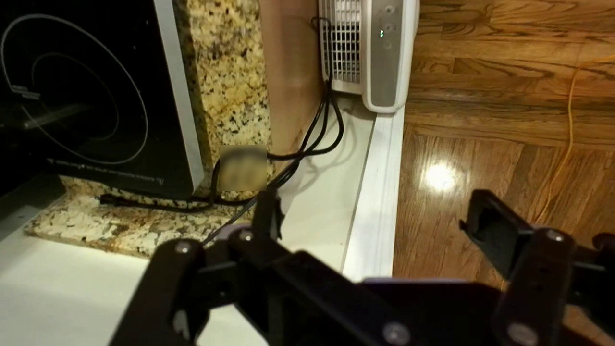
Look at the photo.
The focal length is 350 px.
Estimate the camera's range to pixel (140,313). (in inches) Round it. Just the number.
3
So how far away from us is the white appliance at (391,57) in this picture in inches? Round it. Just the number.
33
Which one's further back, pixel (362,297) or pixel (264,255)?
pixel (264,255)
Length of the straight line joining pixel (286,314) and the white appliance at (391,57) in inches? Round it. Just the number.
32
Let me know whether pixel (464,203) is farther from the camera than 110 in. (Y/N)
N
